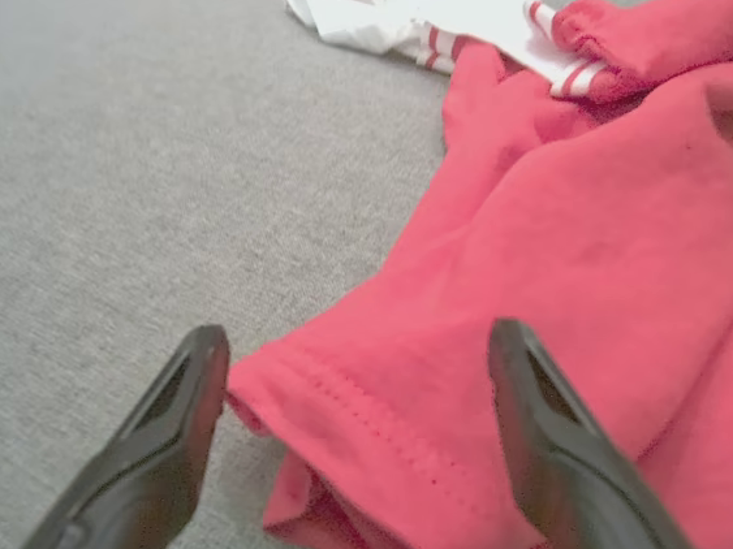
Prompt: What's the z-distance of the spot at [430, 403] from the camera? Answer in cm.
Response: 12

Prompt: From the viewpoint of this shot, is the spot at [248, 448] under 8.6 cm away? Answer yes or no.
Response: No.

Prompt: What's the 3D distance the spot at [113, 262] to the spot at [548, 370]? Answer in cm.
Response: 14

